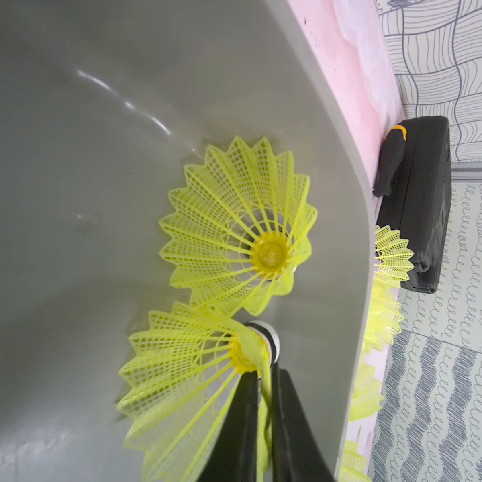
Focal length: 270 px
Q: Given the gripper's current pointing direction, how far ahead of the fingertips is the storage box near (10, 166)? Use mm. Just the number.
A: 10
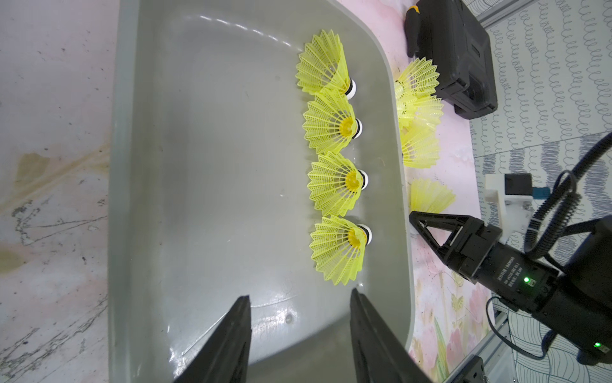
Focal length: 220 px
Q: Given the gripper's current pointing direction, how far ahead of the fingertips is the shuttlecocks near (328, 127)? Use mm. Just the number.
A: 203
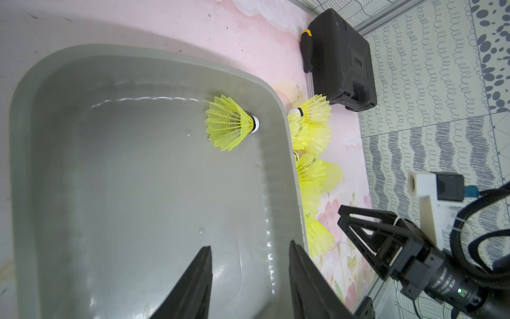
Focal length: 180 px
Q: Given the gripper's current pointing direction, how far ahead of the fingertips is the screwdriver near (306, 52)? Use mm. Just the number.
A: 393
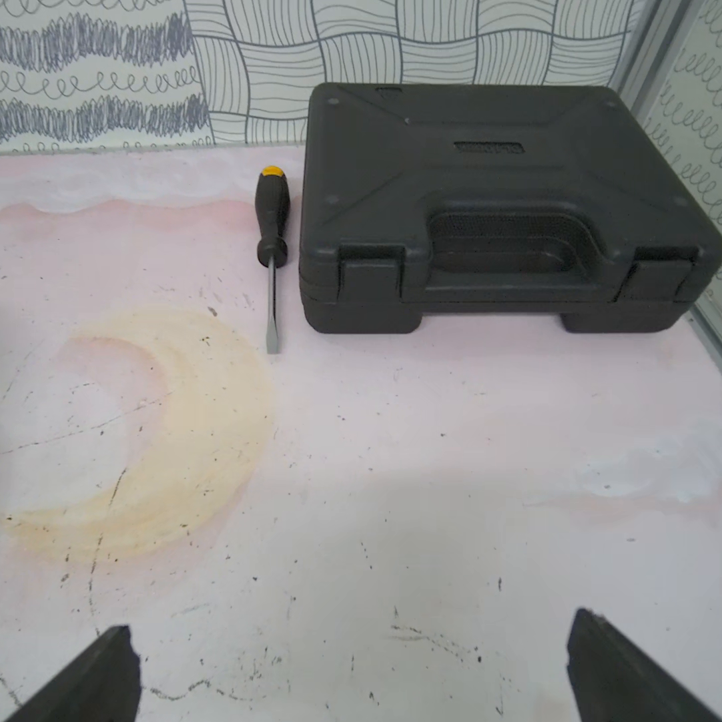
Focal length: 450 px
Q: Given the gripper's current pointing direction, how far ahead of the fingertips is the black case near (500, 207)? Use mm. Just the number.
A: 204
